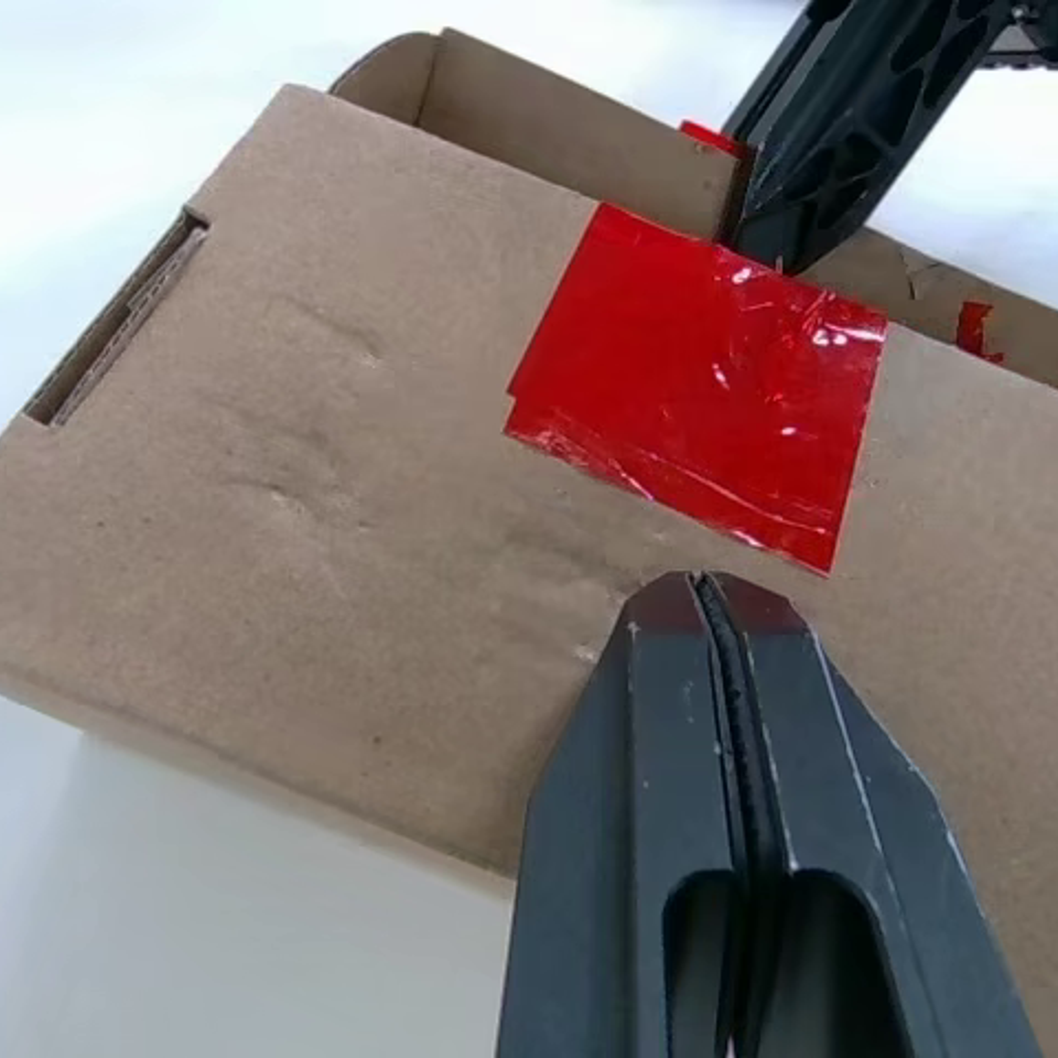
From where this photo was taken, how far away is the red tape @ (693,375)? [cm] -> 11.9 cm
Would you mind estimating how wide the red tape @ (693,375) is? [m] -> 0.046 m
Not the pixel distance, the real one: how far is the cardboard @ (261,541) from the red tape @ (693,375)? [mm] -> 59 mm
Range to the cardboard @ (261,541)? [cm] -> 9.7 cm
